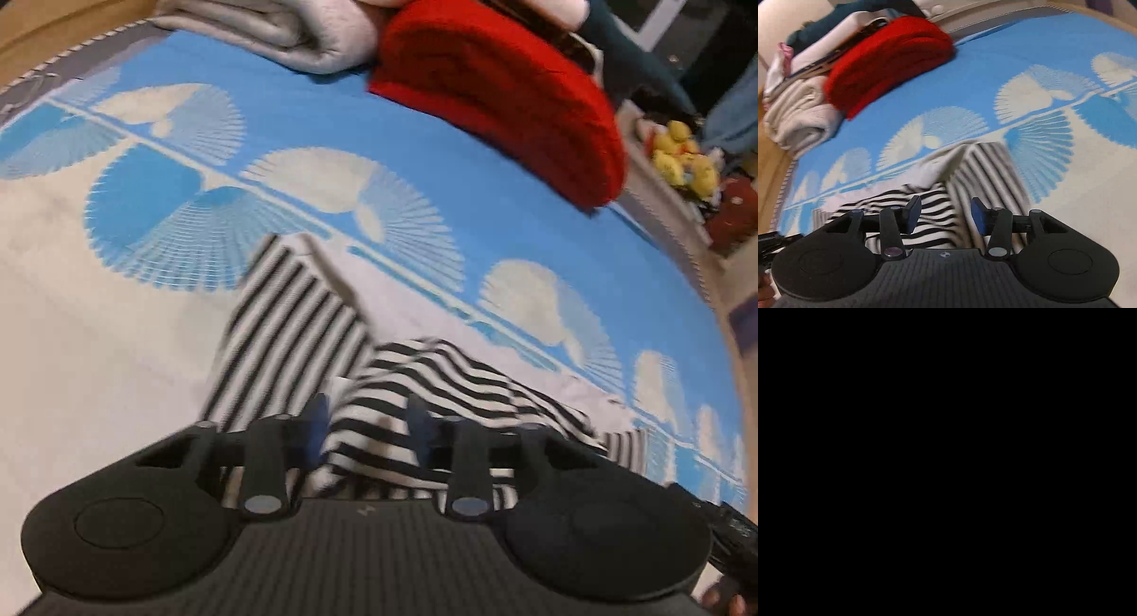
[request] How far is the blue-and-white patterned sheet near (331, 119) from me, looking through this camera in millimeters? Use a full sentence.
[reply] The blue-and-white patterned sheet near (331, 119) lies at roughly 478mm from the camera.
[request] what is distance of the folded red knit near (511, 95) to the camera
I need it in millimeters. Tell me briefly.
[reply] The depth at the folded red knit near (511, 95) is 507mm.
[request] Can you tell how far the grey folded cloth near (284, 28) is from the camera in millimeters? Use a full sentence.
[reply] The distance between the camera and the grey folded cloth near (284, 28) comes out to 486mm.
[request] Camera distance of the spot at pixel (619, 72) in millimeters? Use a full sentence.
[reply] The spot at pixel (619, 72) has a depth from the camera of 517mm.
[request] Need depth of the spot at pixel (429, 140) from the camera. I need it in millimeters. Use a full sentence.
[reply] The distance between the lens and the spot at pixel (429, 140) is 536mm.
